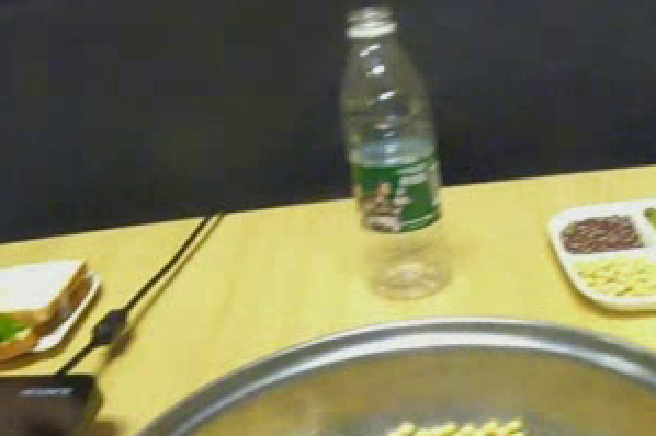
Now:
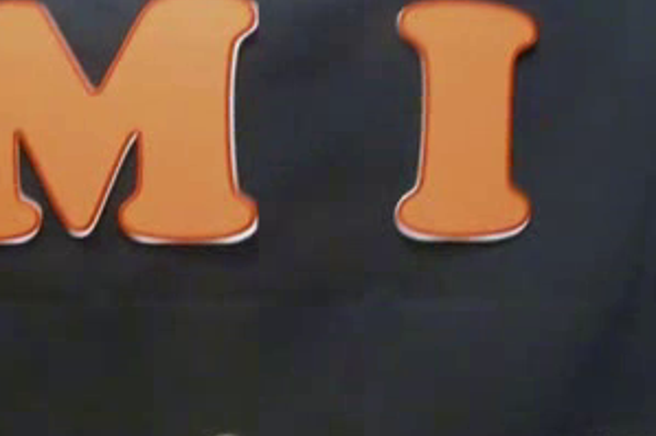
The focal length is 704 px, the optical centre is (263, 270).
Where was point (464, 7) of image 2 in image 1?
out of view
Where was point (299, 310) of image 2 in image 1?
out of view
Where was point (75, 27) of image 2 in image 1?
out of view
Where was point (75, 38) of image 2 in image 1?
out of view
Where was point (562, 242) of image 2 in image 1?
out of view
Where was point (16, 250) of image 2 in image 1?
out of view
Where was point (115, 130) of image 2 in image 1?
out of view
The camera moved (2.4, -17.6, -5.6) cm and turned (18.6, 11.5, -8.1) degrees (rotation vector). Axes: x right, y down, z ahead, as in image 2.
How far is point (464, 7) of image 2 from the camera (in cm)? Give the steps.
In image 1: out of view, so can't triangulate
Estimated depth ≈ 71.3 cm
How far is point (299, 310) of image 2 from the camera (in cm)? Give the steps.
In image 1: out of view, so can't triangulate
Estimated depth ≈ 76.2 cm
